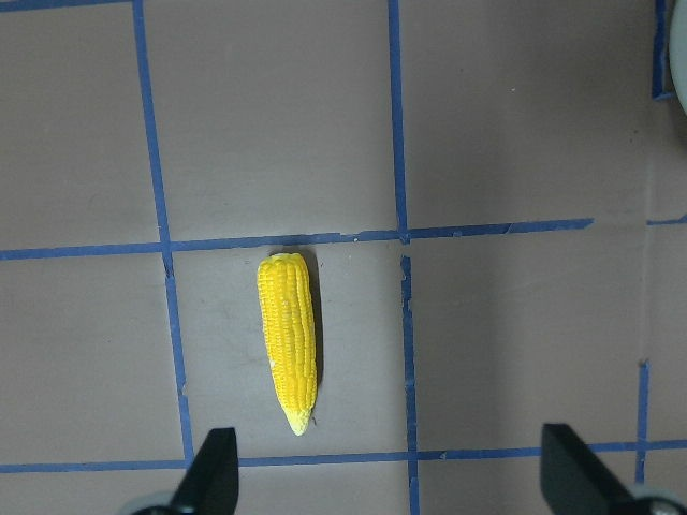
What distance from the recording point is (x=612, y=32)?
46.3 centimetres

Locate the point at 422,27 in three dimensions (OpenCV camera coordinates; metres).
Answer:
(0.071, -0.218, 0.466)

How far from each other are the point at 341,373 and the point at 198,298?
0.554 ft

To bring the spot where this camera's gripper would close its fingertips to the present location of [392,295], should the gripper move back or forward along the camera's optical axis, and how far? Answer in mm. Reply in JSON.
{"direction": "forward", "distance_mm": 348}

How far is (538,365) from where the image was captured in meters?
0.52

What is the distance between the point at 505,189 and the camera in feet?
1.60

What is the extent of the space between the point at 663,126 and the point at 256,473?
546mm

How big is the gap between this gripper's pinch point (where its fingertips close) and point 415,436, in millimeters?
399

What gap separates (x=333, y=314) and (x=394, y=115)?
0.21m

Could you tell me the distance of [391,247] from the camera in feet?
1.64

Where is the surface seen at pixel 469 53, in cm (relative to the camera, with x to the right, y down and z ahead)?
(11.6, -19.5, 46.9)

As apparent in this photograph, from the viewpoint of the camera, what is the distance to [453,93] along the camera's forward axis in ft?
1.56

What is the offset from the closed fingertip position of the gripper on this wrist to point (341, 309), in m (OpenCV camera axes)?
(-0.017, -0.006, 0.353)

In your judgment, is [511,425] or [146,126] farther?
[511,425]

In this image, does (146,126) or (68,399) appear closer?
(146,126)

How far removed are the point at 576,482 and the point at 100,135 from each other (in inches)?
19.91

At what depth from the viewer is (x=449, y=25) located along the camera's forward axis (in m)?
0.47

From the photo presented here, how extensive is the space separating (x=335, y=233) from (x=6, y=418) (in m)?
0.41

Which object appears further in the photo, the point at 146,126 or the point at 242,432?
the point at 242,432

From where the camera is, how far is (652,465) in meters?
0.53

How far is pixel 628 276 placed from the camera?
499 mm

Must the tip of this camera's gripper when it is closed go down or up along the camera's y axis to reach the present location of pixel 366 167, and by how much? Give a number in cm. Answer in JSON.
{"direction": "up", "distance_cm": 14.7}

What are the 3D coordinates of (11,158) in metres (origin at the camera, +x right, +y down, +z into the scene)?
(-0.335, -0.101, 0.495)

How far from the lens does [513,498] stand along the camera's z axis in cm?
54.0

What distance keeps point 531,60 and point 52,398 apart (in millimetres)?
601
